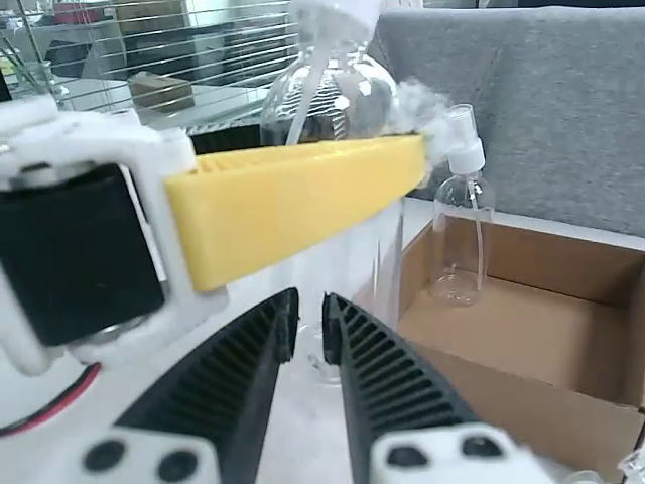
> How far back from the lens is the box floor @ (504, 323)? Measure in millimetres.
328 mm
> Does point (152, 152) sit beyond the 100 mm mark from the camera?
No
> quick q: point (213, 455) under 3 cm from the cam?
No
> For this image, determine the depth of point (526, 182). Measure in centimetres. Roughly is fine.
44 cm
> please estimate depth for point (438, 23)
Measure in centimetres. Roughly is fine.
44 cm
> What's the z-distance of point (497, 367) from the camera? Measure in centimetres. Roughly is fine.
29 cm
